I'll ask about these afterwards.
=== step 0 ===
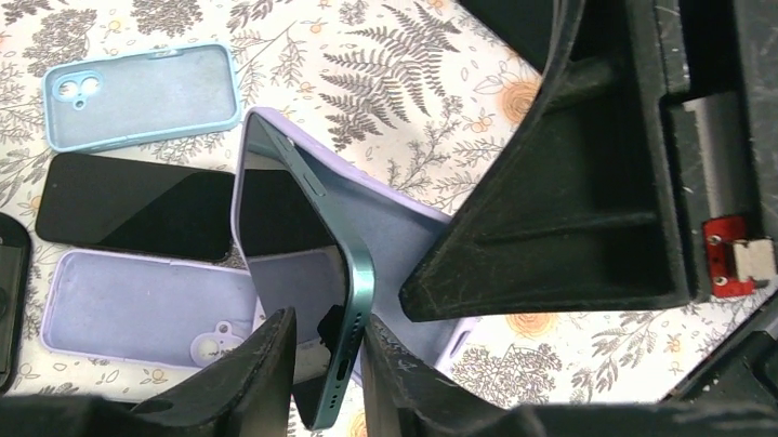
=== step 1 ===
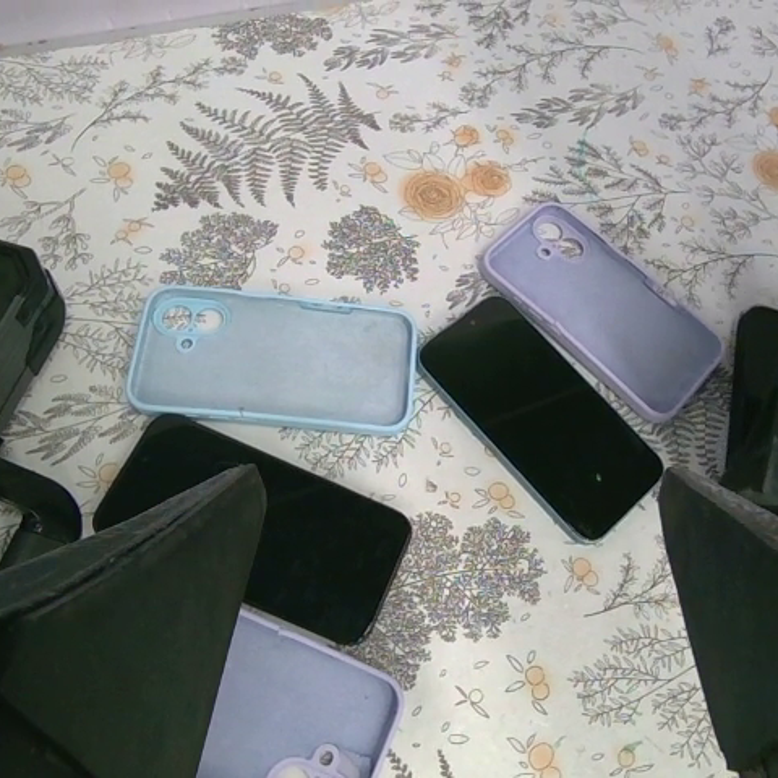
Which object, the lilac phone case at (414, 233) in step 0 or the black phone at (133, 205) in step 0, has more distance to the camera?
the black phone

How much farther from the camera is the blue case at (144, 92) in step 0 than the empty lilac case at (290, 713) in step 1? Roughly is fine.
5 cm

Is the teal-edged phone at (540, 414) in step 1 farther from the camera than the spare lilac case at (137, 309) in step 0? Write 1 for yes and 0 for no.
1

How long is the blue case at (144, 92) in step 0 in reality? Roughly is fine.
15 cm

